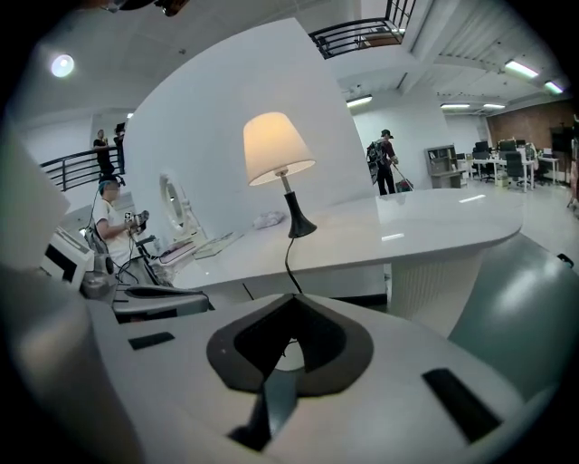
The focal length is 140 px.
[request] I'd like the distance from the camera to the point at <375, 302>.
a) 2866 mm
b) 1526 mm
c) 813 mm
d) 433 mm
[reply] c
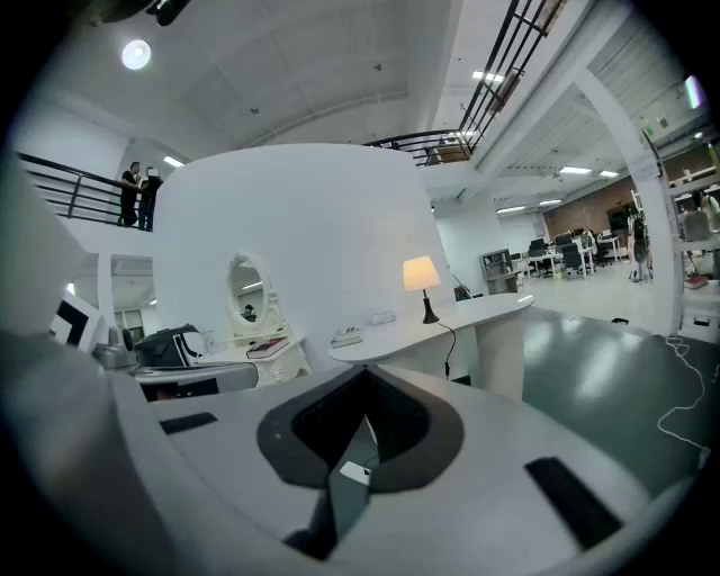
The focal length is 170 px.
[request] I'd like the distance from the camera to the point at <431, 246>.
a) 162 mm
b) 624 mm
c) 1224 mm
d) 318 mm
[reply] c
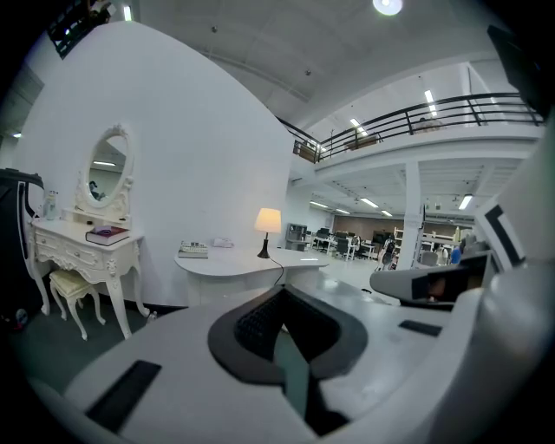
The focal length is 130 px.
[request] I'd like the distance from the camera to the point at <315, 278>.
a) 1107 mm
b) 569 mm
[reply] a
